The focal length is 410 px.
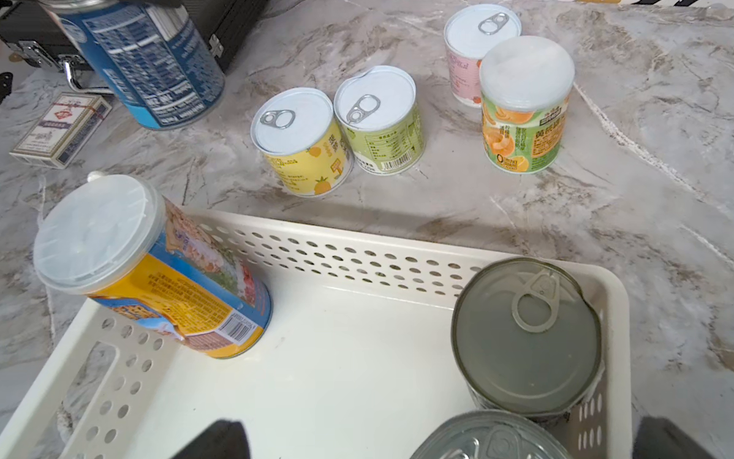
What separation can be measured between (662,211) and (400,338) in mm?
239

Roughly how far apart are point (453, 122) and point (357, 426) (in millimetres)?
272

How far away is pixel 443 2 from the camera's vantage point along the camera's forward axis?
51.0cm

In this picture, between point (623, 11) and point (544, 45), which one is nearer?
point (544, 45)

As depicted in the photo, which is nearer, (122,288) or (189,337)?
(122,288)

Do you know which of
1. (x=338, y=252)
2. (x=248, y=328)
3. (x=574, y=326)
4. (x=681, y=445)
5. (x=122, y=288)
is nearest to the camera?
(x=681, y=445)

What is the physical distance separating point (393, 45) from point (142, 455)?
17.06 inches

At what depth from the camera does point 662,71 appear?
37.0 cm

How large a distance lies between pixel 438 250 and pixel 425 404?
4.23 inches

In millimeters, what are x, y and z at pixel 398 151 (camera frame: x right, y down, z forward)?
(31, -68, 378)

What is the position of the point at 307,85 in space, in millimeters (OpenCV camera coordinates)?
(-66, -158, 496)

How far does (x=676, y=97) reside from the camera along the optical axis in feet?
1.155

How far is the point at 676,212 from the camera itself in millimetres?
303

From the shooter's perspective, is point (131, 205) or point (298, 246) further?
point (298, 246)

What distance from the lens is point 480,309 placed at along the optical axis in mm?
210

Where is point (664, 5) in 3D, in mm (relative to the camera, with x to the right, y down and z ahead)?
(361, -255, 432)

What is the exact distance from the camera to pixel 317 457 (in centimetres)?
30.3

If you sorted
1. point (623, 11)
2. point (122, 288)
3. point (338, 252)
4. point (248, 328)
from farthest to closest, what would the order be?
point (623, 11) > point (248, 328) > point (338, 252) > point (122, 288)

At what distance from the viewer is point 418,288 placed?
1.044 ft

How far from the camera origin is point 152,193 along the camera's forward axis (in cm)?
26.1

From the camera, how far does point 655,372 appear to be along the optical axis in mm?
260

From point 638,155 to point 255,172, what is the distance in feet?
1.230

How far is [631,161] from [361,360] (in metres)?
0.284
